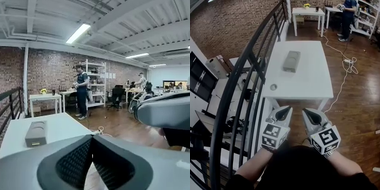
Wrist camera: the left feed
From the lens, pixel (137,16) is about 203.3 cm away.
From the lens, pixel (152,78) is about 558.7 cm away.
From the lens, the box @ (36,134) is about 47.6 cm away.
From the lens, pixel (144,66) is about 575.7 cm away.
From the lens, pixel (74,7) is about 177.3 cm away.
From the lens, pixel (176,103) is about 8.9 cm away.
